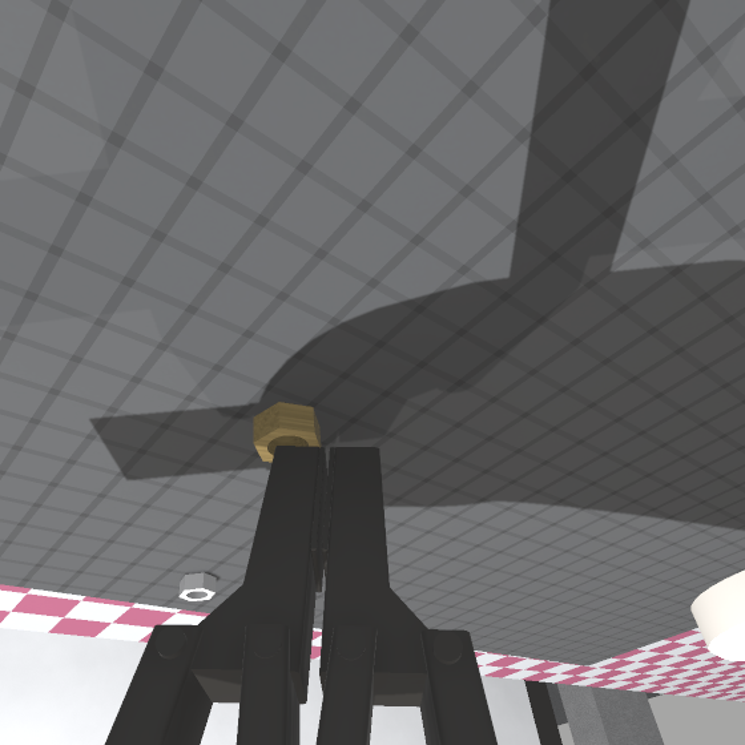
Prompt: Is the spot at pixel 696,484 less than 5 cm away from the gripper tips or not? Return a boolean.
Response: False

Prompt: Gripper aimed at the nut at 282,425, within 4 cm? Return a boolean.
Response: True

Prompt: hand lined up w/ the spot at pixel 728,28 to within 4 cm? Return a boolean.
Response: False

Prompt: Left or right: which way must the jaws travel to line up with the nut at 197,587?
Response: Left

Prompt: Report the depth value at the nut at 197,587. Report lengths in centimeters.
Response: 18.4 cm

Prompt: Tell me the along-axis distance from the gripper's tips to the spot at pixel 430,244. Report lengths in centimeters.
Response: 1.0 cm

